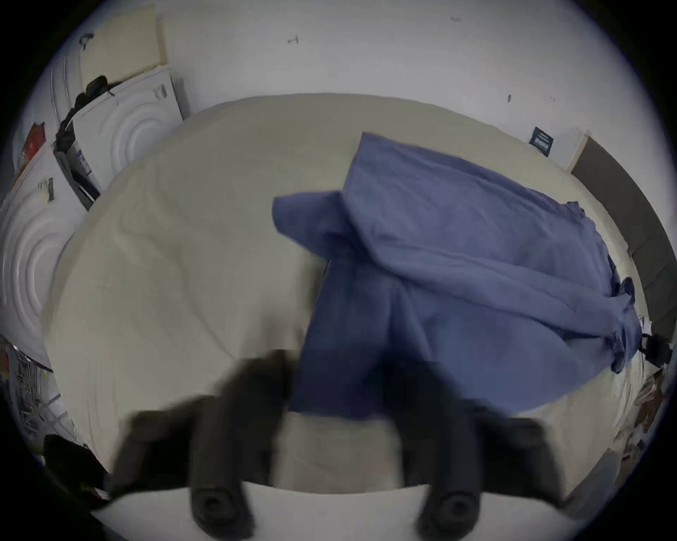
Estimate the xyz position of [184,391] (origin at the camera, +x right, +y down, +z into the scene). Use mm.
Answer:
(-108, 84, 95)

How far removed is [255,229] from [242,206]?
4.8 centimetres

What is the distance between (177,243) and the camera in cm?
17.1

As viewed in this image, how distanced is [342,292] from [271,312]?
0.055 metres

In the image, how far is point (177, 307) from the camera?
0.427 ft

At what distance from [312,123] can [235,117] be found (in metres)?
0.374

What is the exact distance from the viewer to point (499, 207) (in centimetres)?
20.9

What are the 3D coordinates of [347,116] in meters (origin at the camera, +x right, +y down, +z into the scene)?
(0.020, -0.376, 0.391)

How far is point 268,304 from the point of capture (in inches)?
5.22

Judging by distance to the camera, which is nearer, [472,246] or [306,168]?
[472,246]

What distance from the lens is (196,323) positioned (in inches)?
4.86

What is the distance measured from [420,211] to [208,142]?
52.5 cm

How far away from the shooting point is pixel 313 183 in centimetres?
21.1

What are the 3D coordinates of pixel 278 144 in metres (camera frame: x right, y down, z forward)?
(-0.105, -0.222, 0.294)

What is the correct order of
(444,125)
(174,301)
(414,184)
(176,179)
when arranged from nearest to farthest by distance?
(174,301)
(414,184)
(176,179)
(444,125)

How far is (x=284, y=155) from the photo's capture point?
0.262 m

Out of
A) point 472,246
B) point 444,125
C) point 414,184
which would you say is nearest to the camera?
point 472,246

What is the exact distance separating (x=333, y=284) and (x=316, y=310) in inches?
1.02

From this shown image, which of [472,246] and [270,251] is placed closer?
[270,251]

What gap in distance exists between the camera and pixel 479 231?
193 millimetres

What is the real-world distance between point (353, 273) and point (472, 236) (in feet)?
0.480

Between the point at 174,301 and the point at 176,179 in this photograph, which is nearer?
the point at 174,301

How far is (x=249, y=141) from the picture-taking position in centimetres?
32.3
